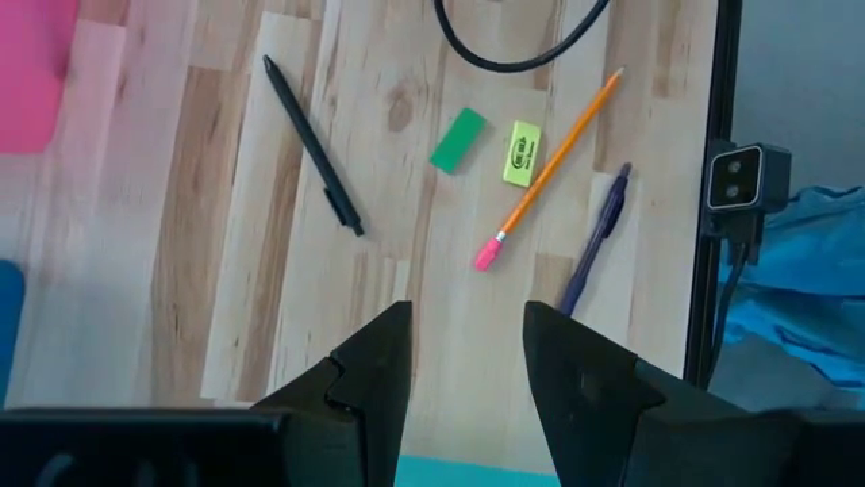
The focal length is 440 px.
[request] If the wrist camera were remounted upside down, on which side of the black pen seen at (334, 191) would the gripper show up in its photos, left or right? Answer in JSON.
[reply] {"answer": "left"}
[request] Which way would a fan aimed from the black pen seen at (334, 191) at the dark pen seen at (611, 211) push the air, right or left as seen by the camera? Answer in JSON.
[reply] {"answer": "right"}
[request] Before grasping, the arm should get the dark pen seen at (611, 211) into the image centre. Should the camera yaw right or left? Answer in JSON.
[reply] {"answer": "right"}
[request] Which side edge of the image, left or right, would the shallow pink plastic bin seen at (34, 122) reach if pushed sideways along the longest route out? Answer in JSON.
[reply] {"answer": "right"}
